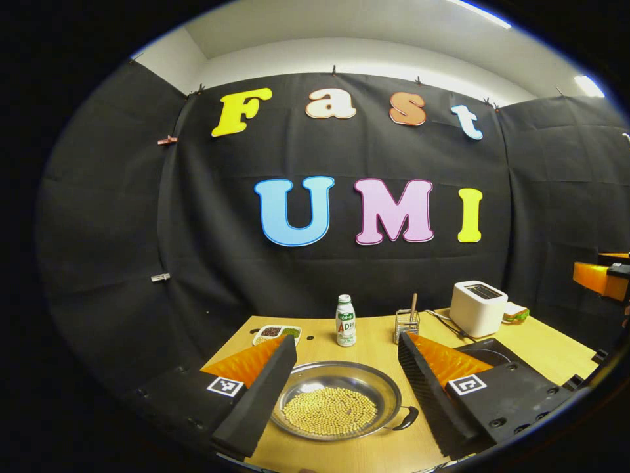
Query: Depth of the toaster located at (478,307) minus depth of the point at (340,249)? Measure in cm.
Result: about -39.3 cm
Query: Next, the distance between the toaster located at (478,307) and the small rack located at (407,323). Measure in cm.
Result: about 24.0 cm
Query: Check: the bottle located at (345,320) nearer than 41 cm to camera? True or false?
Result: false
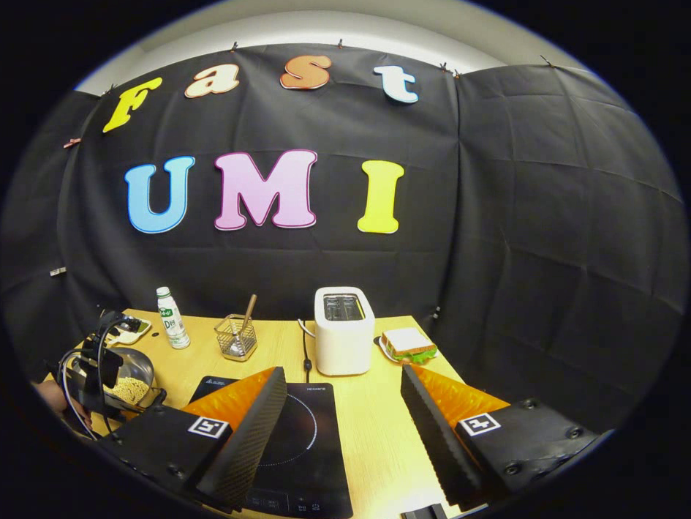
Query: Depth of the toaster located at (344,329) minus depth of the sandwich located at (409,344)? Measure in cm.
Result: about -8.3 cm
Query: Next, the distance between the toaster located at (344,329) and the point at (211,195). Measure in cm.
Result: about 71.4 cm
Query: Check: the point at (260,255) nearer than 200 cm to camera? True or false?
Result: true
